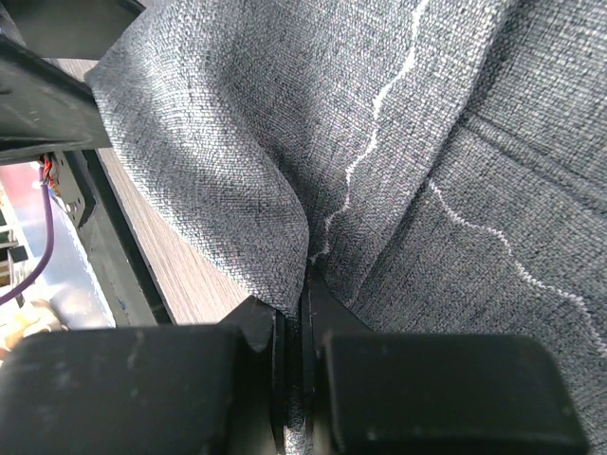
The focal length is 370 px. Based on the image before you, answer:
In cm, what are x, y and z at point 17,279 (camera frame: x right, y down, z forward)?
(-61.5, 11.2, 78.6)

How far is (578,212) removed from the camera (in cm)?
8.4

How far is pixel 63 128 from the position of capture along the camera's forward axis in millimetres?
126

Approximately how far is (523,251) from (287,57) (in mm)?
89

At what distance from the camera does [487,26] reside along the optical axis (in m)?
0.083

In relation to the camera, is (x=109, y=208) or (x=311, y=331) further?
(x=109, y=208)

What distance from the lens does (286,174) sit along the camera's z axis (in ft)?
0.427

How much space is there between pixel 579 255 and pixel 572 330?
20mm

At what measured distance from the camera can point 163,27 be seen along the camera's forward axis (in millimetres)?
115

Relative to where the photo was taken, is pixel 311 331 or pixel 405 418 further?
pixel 311 331

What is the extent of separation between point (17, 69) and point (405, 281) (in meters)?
0.134

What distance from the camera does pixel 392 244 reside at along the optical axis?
12.0cm

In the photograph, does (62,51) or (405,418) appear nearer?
(405,418)

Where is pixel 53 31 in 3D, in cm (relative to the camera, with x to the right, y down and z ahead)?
(-10.7, -8.3, 15.7)

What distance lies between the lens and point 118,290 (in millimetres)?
360

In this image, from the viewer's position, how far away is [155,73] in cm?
11.6

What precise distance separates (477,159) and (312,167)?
0.168ft
